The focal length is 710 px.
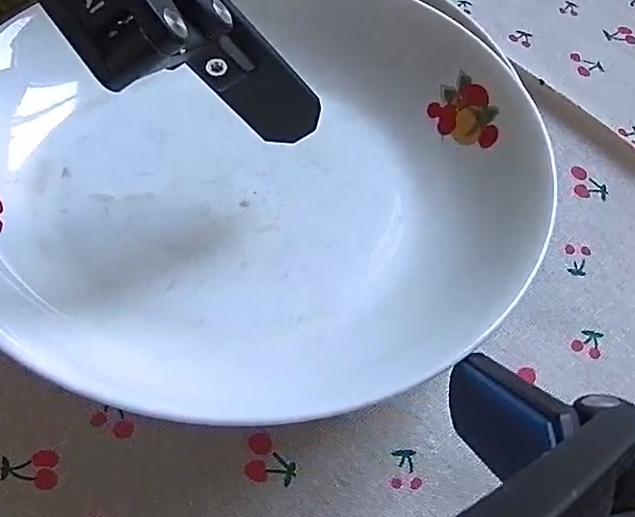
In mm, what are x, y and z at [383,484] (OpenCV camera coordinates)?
(20, 64, 195)

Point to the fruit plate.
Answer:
(229,221)

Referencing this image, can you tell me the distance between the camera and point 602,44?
0.301 metres

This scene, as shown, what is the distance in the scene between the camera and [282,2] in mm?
227

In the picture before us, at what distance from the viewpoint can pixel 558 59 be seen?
0.961ft

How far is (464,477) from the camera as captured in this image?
0.647 ft

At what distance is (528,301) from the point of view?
23.1 cm

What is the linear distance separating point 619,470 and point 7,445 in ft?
0.557

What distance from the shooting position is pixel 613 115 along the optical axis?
27.9cm

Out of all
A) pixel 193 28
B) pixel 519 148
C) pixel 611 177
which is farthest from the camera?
pixel 611 177

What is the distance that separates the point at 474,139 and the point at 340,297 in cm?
5.6

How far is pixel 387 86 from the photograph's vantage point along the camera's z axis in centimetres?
20.6

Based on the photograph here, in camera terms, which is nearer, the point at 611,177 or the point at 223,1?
the point at 223,1

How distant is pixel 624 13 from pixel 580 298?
0.547 feet

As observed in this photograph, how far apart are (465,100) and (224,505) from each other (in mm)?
129

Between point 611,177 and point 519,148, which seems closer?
point 519,148

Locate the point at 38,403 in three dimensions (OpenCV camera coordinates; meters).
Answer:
(-0.082, 0.045, 0.200)

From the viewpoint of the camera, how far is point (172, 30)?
12.6cm
